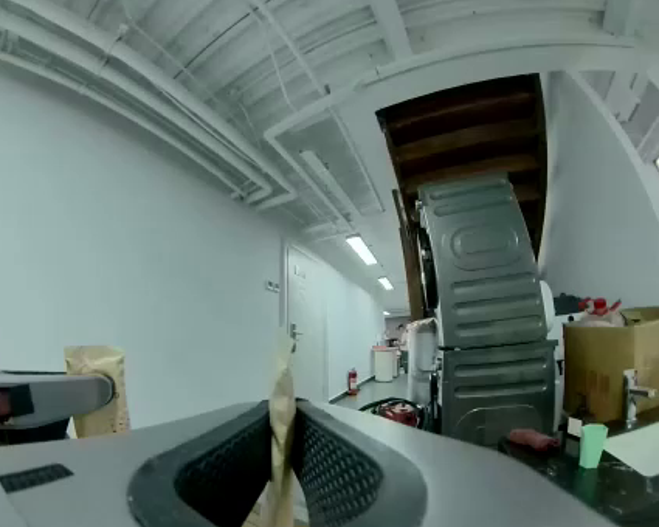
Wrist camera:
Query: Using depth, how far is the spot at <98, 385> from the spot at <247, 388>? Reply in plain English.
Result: Taking depth into account, the spot at <98, 385> and the spot at <247, 388> are 1.941 m apart.
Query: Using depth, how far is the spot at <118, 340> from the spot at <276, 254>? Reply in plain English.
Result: Taking depth into account, the spot at <118, 340> and the spot at <276, 254> are 1.695 m apart.
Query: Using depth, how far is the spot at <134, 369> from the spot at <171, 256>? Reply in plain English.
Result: Taking depth into account, the spot at <134, 369> and the spot at <171, 256> are 0.747 m apart.
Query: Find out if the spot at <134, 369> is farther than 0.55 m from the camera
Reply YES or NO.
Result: YES
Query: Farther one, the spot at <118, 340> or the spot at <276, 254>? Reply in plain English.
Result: Comparing how far the spot at <118, 340> and the spot at <276, 254> are from the camera, the farther is the spot at <276, 254>.
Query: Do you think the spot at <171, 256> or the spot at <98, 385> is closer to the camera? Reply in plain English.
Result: Measured from the camera, the closer of the spot at <171, 256> and the spot at <98, 385> is the spot at <98, 385>.
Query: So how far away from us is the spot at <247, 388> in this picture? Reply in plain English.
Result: The spot at <247, 388> sits 1.714 m from the camera.
